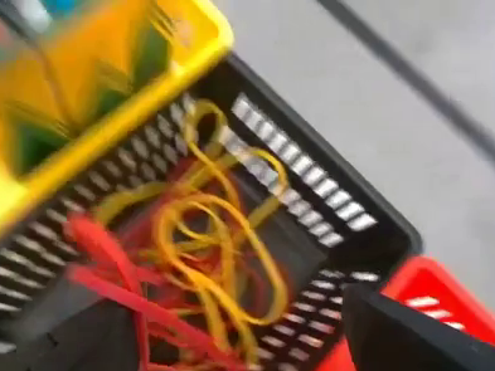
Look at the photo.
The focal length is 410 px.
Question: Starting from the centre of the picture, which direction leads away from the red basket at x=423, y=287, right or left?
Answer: left

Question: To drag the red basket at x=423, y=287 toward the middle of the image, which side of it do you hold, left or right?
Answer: left

